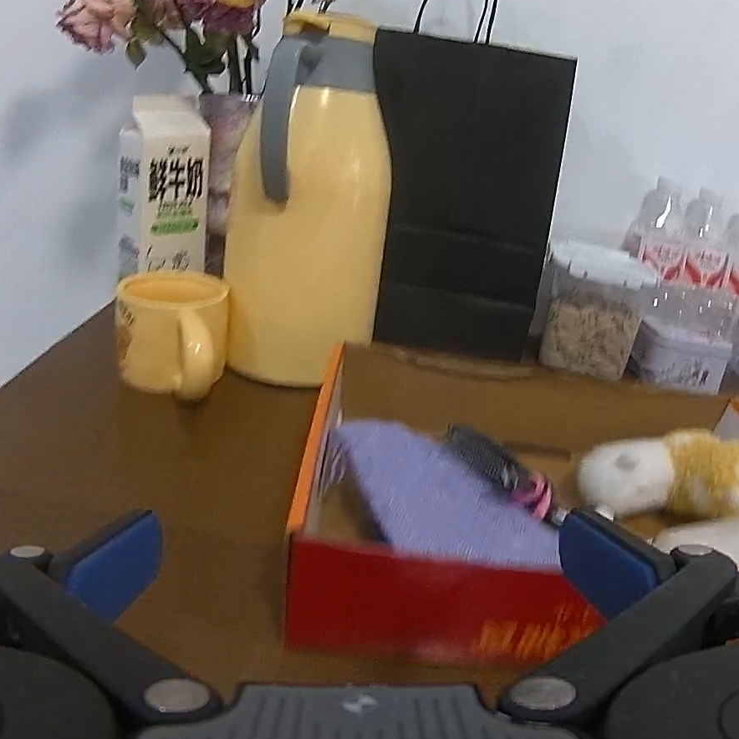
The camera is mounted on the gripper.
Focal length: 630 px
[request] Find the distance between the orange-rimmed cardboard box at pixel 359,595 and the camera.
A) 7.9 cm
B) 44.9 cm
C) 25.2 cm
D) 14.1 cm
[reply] C) 25.2 cm
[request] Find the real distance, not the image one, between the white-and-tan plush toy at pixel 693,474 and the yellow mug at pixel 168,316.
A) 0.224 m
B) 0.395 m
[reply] B) 0.395 m
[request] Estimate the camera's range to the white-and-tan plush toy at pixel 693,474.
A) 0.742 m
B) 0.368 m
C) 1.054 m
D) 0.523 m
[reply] B) 0.368 m
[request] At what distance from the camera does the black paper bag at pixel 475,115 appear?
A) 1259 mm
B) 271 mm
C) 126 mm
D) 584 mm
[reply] D) 584 mm
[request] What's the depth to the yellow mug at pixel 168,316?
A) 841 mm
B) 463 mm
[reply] B) 463 mm
